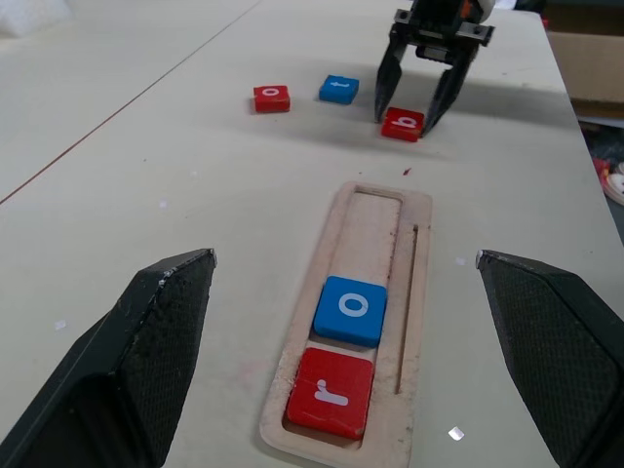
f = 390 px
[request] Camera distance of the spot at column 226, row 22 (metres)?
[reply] That's 0.499 m.
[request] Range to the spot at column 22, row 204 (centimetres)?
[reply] It's about 24.5 cm away.
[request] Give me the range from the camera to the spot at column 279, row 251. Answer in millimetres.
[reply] Maybe 222 mm.
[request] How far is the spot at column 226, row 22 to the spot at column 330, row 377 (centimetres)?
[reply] About 49.4 cm apart.
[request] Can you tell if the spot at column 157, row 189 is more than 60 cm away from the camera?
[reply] no
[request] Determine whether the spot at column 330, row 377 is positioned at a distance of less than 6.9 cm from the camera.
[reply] no
